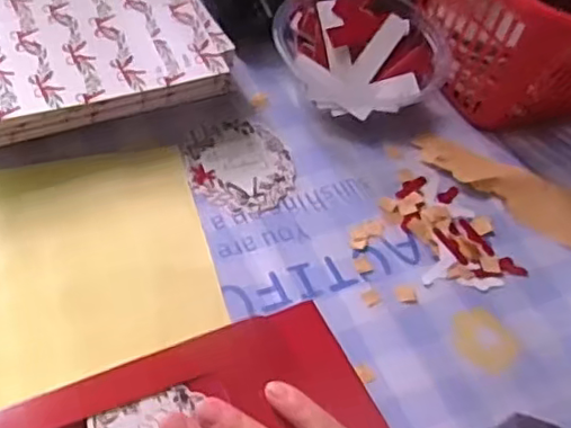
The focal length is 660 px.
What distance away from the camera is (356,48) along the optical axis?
46.1 cm

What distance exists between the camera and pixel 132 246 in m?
0.376

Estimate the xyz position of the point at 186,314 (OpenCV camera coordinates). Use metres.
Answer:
(-0.056, 0.056, 0.360)

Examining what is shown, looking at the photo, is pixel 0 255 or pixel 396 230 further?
pixel 396 230

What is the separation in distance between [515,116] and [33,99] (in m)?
0.320

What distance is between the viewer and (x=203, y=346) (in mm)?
349

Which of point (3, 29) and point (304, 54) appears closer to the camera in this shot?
point (3, 29)

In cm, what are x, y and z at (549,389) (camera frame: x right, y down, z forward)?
(13.7, 9.4, 38.6)

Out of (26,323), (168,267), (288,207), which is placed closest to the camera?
(26,323)

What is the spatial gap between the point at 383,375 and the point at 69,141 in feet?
0.777

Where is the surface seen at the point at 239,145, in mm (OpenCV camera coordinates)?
(-32, -45, 435)

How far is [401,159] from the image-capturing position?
0.460 metres

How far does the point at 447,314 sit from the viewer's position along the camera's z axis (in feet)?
1.301

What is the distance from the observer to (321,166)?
0.439m

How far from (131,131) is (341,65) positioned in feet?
0.486

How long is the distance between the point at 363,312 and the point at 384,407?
5.3cm

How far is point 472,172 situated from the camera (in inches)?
18.01

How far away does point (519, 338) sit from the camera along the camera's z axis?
1.308 feet

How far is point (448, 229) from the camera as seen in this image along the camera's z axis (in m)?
0.431

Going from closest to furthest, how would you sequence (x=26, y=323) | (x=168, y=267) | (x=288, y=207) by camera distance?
(x=26, y=323) → (x=168, y=267) → (x=288, y=207)

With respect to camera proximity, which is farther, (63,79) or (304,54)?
(304,54)

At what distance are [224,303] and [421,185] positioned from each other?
160mm

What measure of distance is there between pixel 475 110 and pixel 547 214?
0.084 metres
